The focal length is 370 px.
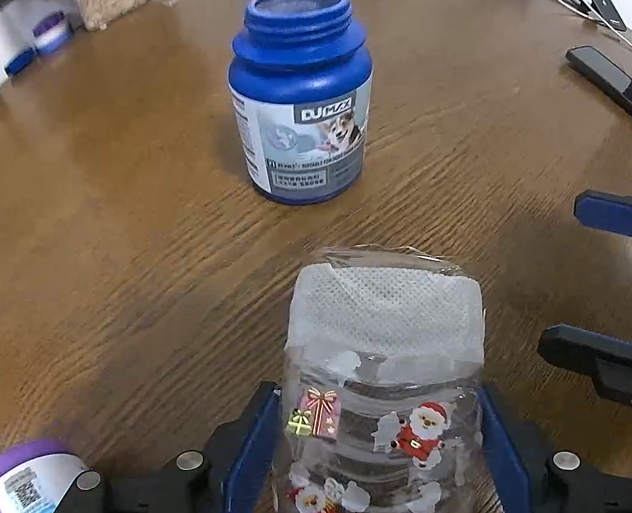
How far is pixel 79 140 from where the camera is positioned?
0.801 ft

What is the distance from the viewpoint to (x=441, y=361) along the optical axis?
0.088 meters

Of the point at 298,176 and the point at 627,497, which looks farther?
the point at 298,176

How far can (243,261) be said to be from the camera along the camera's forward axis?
0.583 ft

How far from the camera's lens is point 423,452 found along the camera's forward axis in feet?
0.253

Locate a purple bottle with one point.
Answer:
[31, 506]

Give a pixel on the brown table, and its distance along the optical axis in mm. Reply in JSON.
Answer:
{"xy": [109, 223], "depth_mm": 197}

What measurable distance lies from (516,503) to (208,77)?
31.6 cm

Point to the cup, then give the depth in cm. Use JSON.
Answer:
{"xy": [380, 428], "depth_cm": 8.0}

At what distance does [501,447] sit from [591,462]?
0.327 ft

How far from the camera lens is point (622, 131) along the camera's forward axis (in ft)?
0.773

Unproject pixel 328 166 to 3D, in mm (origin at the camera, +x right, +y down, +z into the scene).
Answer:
(5, -42, 168)

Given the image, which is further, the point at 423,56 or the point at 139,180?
the point at 423,56

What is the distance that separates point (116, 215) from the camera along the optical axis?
0.200 m

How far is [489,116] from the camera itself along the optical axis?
231mm

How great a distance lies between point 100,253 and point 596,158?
0.339 metres

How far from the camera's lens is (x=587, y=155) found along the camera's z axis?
214 mm

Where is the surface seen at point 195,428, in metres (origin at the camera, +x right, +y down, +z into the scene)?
(-0.053, 0.070, 0.139)

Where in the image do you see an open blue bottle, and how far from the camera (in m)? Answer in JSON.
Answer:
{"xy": [300, 97], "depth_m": 0.134}

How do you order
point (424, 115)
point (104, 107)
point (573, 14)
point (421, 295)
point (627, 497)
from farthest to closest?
point (573, 14)
point (104, 107)
point (424, 115)
point (421, 295)
point (627, 497)

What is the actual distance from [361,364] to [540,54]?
1.270ft
